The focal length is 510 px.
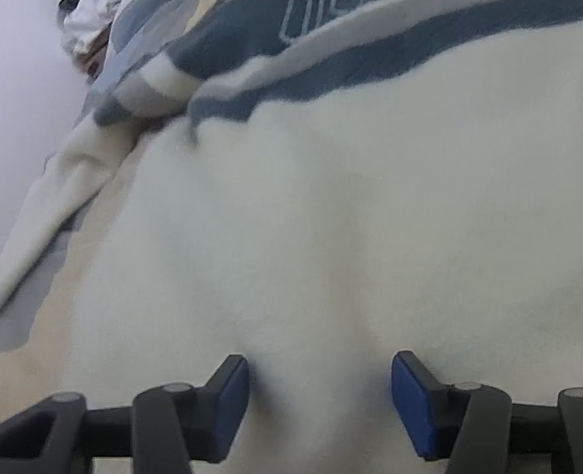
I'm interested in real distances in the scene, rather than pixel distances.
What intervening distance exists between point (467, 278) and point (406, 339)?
28 millimetres

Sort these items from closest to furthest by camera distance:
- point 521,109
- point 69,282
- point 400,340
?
1. point 400,340
2. point 521,109
3. point 69,282

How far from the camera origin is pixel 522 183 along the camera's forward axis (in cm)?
15.4

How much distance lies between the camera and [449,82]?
213mm

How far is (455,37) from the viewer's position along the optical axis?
0.23m

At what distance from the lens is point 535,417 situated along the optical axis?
83 mm

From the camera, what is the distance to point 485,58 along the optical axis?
201mm

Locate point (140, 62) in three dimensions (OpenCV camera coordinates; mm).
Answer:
(-240, -274, 736)

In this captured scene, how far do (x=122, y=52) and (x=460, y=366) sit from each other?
0.88 meters

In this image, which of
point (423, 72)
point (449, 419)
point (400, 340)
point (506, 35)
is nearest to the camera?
point (449, 419)

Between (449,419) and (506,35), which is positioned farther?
(506,35)

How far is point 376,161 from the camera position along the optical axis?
0.720ft

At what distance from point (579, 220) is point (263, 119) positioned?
219mm

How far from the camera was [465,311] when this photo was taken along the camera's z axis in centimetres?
14.7

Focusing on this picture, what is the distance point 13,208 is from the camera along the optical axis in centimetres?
113.2

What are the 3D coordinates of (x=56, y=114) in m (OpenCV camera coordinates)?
(-0.662, -0.342, 1.275)

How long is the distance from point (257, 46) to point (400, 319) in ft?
1.00

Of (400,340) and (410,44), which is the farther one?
(410,44)

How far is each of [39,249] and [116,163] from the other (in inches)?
5.02

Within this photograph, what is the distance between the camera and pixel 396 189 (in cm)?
20.0

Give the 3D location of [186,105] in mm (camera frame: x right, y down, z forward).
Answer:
(-102, -127, 469)

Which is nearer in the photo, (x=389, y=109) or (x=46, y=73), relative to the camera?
(x=389, y=109)
